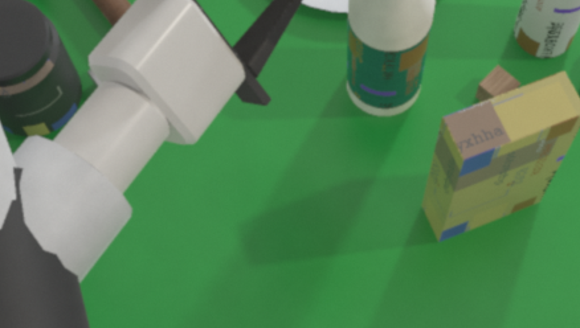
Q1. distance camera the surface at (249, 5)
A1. ~957 mm.

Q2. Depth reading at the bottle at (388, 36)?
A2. ~780 mm.

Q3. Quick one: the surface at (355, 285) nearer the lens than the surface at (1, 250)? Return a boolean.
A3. False

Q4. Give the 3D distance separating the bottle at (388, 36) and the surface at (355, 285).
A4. ~209 mm.

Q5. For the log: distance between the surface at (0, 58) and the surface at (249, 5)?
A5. ~238 mm.

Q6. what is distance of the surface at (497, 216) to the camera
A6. ~864 mm.

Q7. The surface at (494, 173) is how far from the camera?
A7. ~753 mm.

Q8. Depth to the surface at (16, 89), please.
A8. ~833 mm.

